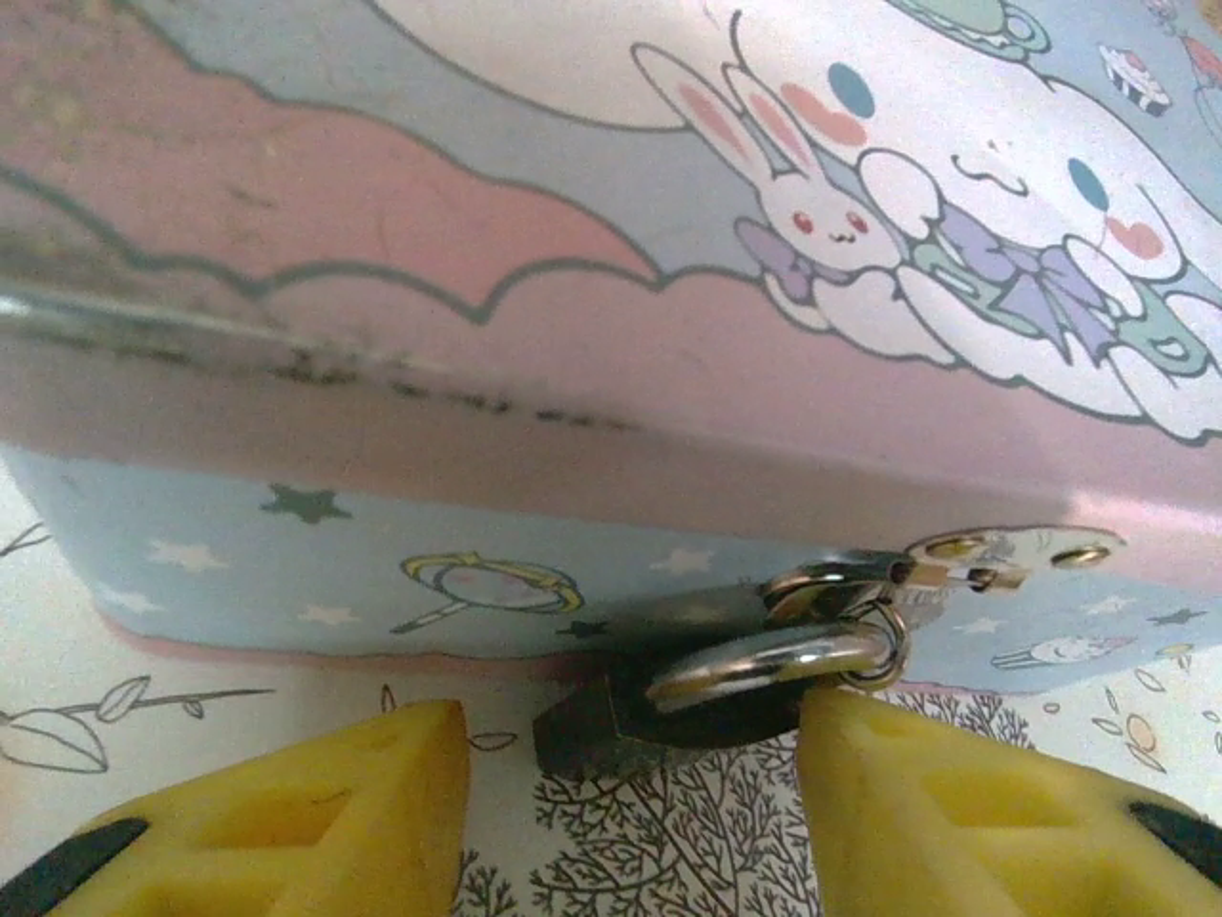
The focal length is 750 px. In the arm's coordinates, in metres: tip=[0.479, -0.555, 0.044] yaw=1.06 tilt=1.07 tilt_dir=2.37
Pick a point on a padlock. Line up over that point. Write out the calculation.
Padlock: at (640, 726)
Spot straight below the gripper: (631, 732)
Error right in the image ~ -0.003 m
Error up in the image ~ -0.001 m
Image right, in the arm's axes = (cos(yaw), sin(yaw)) = (cos(1.06), sin(1.06)) = (0.489, 0.872)
Image up, in the arm's axes = (-sin(yaw), cos(yaw)) = (-0.872, 0.489)
Move = error right * image right + error up * image up = -0.003 * (0.489, 0.872) + (-0.001) * (-0.872, 0.489) = (-0.001, -0.003) m
New position = tip + move = (0.479, -0.555) + (-0.001, -0.003) = (0.478, -0.558) m
Length of the move = sqrt((-0.001)**2 + (-0.003)**2) = 0.003 m
Lined up to begin with (within 0.02 m)? 0.003 < 0.02, so yes
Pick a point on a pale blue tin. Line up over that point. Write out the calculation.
Pale blue tin: at (480, 554)
Spot straight below the gripper: (631, 732)
Error right in the image ~ -0.027 m
Error up in the image ~ 0.008 m
Image right, in the arm's axes = (cos(yaw), sin(yaw)) = (cos(1.06), sin(1.06)) = (0.489, 0.872)
Image up, in the arm's axes = (-sin(yaw), cos(yaw)) = (-0.872, 0.489)
Move = error right * image right + error up * image up = -0.027 * (0.489, 0.872) + 0.008 * (-0.872, 0.489) = (-0.020, -0.020) m
New position = tip + move = (0.479, -0.555) + (-0.020, -0.020) = (0.459, -0.575) m
Length of the move = sqrt((-0.020)**2 + (-0.020)**2) = 0.028 m
Lined up to begin with (within 0.02 m)? 0.028 >= 0.02, so no
